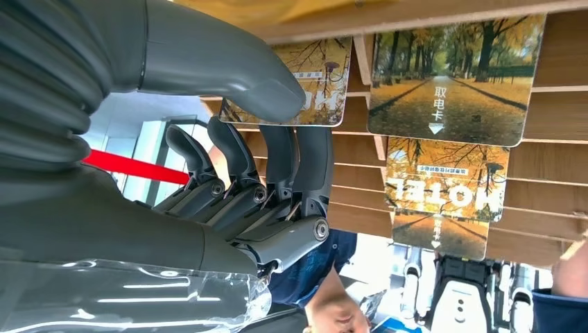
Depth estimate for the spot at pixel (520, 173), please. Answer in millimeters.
128 millimeters from the camera.
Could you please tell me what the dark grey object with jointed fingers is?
It is a robotic hand.
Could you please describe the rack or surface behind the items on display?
It is a brown, wood-like rack with a row of slats.
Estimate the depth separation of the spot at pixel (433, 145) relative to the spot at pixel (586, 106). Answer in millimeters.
Around 37 millimeters deeper.
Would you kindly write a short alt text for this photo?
A dark robotic hand reaches toward cards with autumn scenes on a wooden rack, with a person and a robot-like machine in the background.
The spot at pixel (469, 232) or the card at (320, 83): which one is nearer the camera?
The card at (320, 83), it seems.
